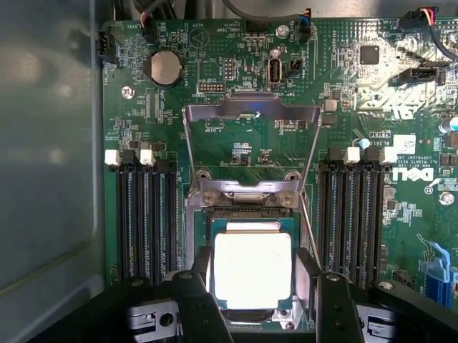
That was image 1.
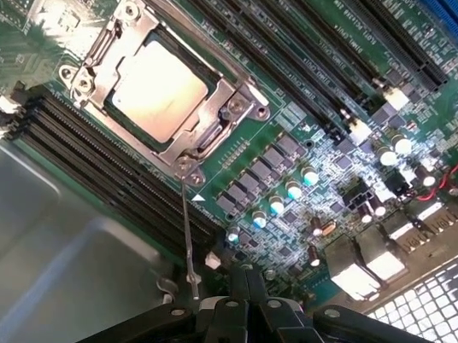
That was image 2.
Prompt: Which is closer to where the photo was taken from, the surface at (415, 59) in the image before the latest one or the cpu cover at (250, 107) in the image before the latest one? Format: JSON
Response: {"value": "cpu cover at (250, 107) in the image before the latest one"}

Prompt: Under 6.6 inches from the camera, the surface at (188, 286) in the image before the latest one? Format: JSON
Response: {"value": true}

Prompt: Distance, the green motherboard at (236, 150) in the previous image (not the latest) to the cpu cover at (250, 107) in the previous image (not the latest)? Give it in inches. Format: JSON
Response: {"value_in": 2.2}

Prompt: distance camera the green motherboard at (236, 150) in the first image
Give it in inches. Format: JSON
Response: {"value_in": 6.8}

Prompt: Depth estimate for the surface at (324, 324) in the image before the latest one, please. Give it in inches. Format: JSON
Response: {"value_in": 2.9}

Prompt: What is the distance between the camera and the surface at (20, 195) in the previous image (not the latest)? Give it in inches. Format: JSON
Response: {"value_in": 4.5}

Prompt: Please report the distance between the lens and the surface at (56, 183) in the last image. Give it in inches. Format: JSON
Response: {"value_in": 8.2}

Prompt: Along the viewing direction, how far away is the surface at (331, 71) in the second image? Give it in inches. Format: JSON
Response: {"value_in": 6.6}

